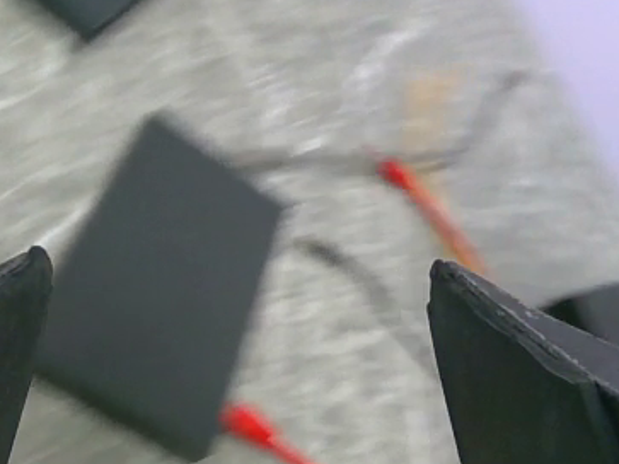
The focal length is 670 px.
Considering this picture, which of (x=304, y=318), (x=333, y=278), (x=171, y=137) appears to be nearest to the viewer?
(x=171, y=137)

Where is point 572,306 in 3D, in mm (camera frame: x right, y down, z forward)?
(206, 58, 544)

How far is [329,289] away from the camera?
42.5 cm

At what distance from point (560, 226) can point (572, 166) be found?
11.6 cm

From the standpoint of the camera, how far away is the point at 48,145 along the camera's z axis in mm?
341

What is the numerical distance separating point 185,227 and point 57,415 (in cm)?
10.9

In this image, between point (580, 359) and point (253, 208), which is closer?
point (580, 359)

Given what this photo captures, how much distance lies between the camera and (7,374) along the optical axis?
0.407 feet

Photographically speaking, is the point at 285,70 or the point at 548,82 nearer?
the point at 285,70

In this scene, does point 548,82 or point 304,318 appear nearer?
point 304,318

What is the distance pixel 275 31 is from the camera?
0.513m

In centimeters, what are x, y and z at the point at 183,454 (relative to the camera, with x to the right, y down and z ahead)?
(-5.7, 10.0, 30.2)

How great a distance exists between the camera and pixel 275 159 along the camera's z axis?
1.468ft

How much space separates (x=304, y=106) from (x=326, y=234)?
0.351ft

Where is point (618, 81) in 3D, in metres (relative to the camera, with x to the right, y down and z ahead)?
(0.368, -0.181, 0.811)

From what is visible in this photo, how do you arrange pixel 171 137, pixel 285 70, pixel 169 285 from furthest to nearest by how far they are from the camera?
pixel 285 70 > pixel 171 137 > pixel 169 285

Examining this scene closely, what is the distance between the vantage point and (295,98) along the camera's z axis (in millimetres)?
493

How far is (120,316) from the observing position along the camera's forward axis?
297 mm

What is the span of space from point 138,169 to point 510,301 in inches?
10.05

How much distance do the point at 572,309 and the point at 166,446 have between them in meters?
0.366

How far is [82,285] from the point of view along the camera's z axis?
29.2 centimetres

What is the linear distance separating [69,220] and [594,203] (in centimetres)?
59.2

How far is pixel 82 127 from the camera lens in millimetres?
360
